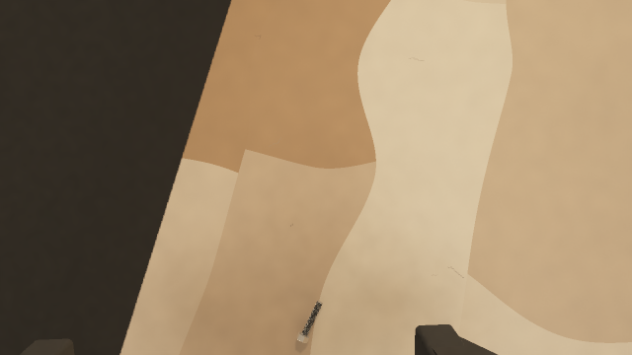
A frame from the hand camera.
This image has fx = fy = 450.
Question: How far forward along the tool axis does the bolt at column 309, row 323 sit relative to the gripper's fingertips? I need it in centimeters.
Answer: 9.5 centimeters.

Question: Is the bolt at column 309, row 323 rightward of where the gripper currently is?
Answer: Yes.

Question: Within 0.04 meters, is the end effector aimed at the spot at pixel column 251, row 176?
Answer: Yes.

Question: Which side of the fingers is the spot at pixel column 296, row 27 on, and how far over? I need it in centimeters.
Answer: Right 1.0 centimeters.

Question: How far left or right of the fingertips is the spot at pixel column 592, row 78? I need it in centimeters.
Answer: Right 13.5 centimeters.

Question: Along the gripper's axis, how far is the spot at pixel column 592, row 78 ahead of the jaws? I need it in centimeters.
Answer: 9.9 centimeters.

